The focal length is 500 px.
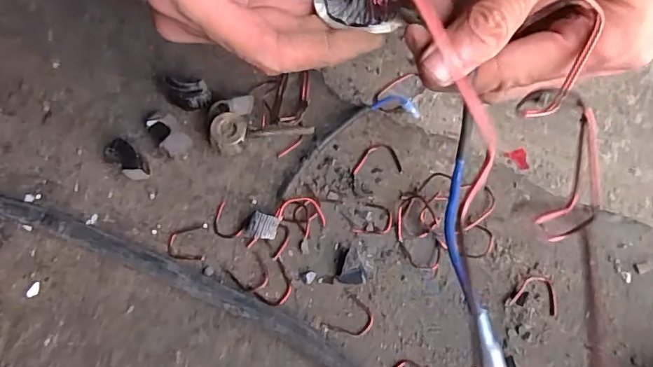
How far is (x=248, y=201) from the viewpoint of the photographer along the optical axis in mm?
298

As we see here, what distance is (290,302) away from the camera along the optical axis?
27.5 centimetres

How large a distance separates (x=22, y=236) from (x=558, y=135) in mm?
351

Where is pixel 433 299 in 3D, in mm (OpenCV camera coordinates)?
(57, 62, 269)

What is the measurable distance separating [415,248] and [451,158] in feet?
0.19

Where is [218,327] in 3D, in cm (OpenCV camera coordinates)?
(-5.8, 7.8, 27.4)

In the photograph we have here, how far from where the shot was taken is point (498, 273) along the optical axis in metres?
0.27

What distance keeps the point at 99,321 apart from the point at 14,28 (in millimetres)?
220

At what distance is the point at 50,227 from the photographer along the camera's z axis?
290 mm

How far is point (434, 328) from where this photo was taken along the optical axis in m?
0.26

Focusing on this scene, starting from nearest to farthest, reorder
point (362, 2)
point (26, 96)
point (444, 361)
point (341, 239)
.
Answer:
point (362, 2), point (444, 361), point (341, 239), point (26, 96)

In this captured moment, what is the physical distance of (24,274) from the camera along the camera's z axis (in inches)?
11.54

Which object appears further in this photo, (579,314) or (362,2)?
(579,314)

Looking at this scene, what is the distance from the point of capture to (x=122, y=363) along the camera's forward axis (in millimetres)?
272

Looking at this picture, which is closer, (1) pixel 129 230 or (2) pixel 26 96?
(1) pixel 129 230

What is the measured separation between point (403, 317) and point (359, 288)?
0.03m

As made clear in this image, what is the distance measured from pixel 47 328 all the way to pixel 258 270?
0.12 metres

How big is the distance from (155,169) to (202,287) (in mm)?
85

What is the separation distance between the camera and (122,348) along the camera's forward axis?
0.28 m

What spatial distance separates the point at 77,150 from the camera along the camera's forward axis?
318 mm

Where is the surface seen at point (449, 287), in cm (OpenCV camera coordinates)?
(6.6, 5.6, 27.0)

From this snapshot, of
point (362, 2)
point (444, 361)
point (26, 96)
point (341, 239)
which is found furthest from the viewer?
point (26, 96)

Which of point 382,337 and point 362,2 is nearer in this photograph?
point 362,2
